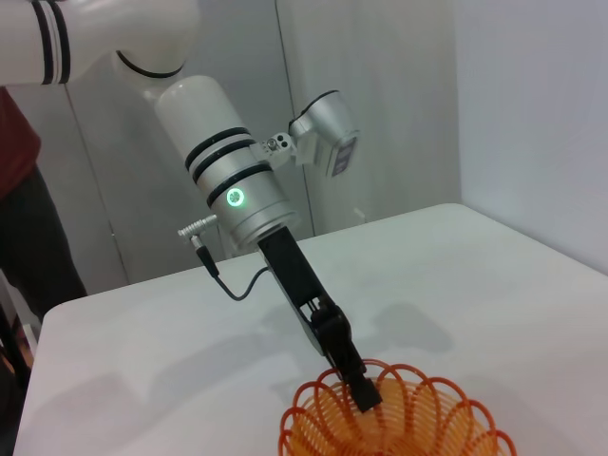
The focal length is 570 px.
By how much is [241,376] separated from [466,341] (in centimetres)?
21.8

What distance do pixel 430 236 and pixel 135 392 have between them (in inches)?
17.20

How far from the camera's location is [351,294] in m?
0.668

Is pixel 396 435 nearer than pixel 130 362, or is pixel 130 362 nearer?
pixel 396 435

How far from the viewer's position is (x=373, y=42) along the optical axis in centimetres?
145.8

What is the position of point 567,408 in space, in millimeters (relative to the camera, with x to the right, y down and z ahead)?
(204, 141, 460)

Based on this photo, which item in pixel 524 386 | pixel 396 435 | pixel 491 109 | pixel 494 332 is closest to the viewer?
pixel 396 435

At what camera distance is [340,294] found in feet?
2.202

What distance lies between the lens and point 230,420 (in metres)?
0.493

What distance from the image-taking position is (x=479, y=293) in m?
0.637

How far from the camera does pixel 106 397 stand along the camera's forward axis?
1.781 ft

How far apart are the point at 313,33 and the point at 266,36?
340 mm

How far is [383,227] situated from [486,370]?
0.353 metres

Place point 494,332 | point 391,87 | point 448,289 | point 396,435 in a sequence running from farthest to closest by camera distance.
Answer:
1. point 391,87
2. point 448,289
3. point 494,332
4. point 396,435

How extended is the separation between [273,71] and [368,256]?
5.108ft

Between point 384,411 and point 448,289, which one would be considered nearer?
point 384,411

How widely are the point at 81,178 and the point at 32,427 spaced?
64.71 inches

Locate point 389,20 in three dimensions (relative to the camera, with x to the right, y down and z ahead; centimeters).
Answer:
(18.5, -49.3, 136.2)

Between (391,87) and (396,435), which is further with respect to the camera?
(391,87)

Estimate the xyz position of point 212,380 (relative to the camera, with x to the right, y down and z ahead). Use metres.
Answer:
(-0.093, 0.143, 0.546)

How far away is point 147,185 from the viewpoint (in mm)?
2080

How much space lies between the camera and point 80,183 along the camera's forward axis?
6.651ft

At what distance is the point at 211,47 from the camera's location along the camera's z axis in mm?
2072
